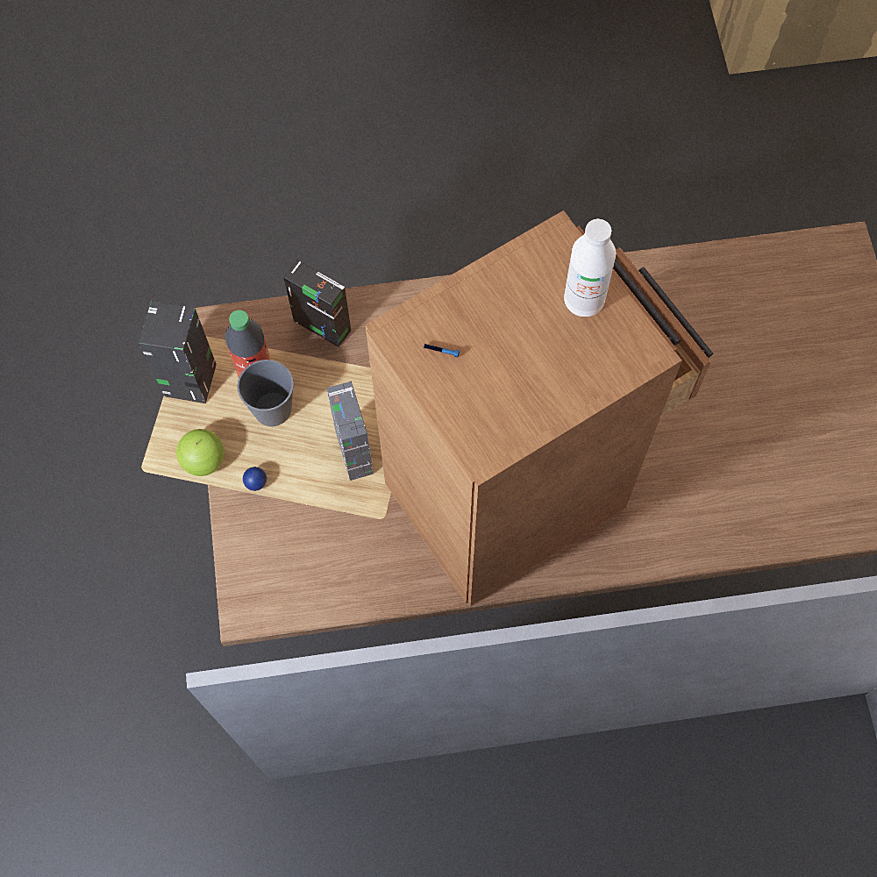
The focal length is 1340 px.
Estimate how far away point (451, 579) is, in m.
2.138
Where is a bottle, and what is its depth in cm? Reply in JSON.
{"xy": [590, 269], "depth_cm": 158.3}
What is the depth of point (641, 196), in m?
3.126
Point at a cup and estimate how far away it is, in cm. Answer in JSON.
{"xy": [267, 391], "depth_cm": 226.5}
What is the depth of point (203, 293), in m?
3.038
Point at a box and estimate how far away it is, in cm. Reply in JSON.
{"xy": [350, 430], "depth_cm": 205.2}
